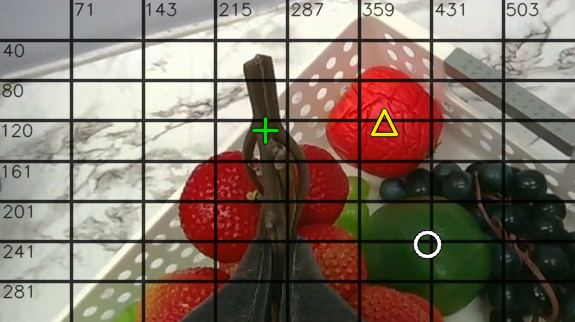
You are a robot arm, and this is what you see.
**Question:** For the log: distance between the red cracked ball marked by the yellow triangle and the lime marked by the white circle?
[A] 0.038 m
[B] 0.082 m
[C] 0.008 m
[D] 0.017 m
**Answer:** B

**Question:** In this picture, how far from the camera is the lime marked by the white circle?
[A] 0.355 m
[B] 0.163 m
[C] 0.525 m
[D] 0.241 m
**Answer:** D

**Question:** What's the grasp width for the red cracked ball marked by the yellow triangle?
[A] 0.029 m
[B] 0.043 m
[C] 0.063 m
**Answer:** C

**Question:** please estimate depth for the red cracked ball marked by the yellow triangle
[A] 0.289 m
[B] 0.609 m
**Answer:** A

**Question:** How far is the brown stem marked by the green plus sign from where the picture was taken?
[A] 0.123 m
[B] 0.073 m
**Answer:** A

